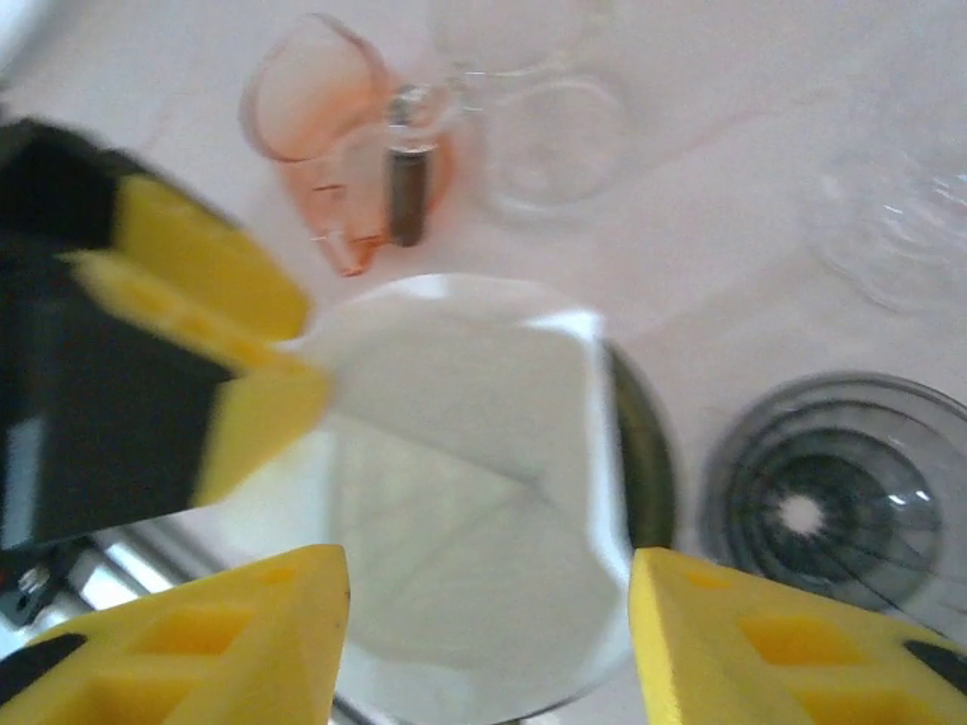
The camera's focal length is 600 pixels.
> Would a camera move just long enough to touch the white paper coffee filter at (454, 499) be too short to touch the pink measuring scoop at (325, 151)?
A) yes B) no
A
> If you scatter-plot the objects' pixel coordinates on matplotlib's default y-up axes without inverting them, which of the white paper coffee filter at (454, 499) or the pink measuring scoop at (325, 151) is plotted lower?
A) the white paper coffee filter B) the pink measuring scoop
B
> If the gripper must move toward the pink measuring scoop at (325, 151), should it shift right or left in this view?
A) left B) right
A
